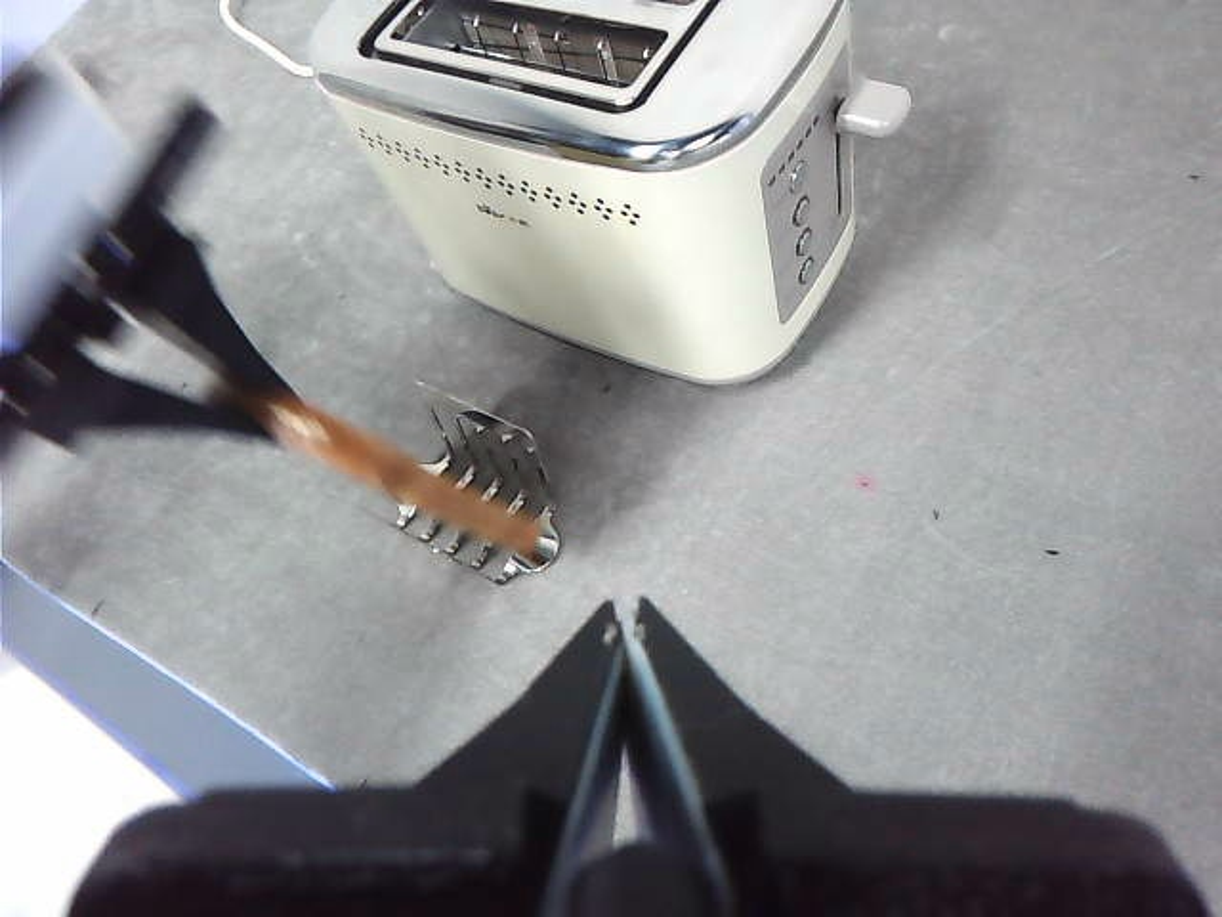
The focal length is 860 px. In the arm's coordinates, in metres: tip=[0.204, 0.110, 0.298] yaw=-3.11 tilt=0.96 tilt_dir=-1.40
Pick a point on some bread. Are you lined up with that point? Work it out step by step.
Bread: at (394, 469)
Spot straight below the gripper: (751, 895)
Offset right in the image ≈ -0.127 m
Offset up in the image ≈ 0.143 m
Image right, in the arm's axes = (cos(yaw), sin(yaw)) = (cos(-3.11), sin(-3.11)) = (-1.000, -0.032)
Image up, in the arm's axes = (-sin(yaw), cos(yaw)) = (0.032, -1.000)
Move = offset right × image right + offset up × image up = -0.127 × (-1.000, -0.032) + 0.143 × (0.032, -1.000) = (0.132, -0.139) m
Goal = tip + move = (0.204, 0.110) + (0.132, -0.139) = (0.336, -0.029) m
Length of the move = √(0.132² + (-0.139)²) = 0.192 m
Lined up (within 0.02 m)? 0.192 ≥ 0.02, so no
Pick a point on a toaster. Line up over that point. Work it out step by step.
Toaster: at (611, 172)
Spot straight below the gripper: (751, 895)
Offset right in the image ≈ -0.028 m
Offset up in the image ≈ 0.241 m
Image right, in the arm's axes = (cos(yaw), sin(yaw)) = (cos(-3.11), sin(-3.11)) = (-1.000, -0.032)
Image up, in the arm's axes = (-sin(yaw), cos(yaw)) = (0.032, -1.000)
Move = offset right × image right + offset up × image up = -0.028 × (-1.000, -0.032) + 0.241 × (0.032, -1.000) = (0.036, -0.240) m
Goal = tip + move = (0.204, 0.110) + (0.036, -0.240) = (0.240, -0.130) m
Length of the move = √(0.036² + (-0.240)²) = 0.243 m
Lined up to begin with (within 0.02 m)? 0.243 ≥ 0.02, so no
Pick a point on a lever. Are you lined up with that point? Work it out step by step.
Lever: at (875, 104)
Spot straight below the gripper: (751, 895)
Offset right in the image ≈ 0.082 m
Offset up in the image ≈ 0.290 m
Image right, in the arm's axes = (cos(yaw), sin(yaw)) = (cos(-3.11), sin(-3.11)) = (-1.000, -0.032)
Image up, in the arm's axes = (-sin(yaw), cos(yaw)) = (0.032, -1.000)
Move = offset right × image right + offset up × image up = 0.082 × (-1.000, -0.032) + 0.290 × (0.032, -1.000) = (-0.073, -0.293) m
Goal = tip + move = (0.204, 0.110) + (-0.073, -0.293) = (0.131, -0.183) m
Length of the move = √((-0.073)² + (-0.293)²) = 0.302 m
Lined up (within 0.02 m)? 0.302 ≥ 0.02, so no
